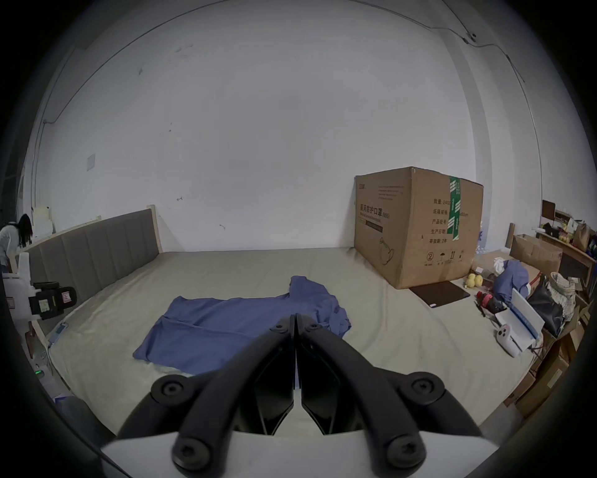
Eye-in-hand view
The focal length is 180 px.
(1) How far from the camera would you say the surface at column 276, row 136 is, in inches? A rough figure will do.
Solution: 40 inches
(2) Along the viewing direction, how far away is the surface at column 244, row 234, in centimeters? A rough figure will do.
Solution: 117 centimeters
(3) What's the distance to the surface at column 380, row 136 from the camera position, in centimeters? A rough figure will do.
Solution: 100 centimeters
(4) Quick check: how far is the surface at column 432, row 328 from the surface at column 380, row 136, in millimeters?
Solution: 1164 millimeters
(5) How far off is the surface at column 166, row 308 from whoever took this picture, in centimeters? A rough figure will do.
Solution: 51 centimeters
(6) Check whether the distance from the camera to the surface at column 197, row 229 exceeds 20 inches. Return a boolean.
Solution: true
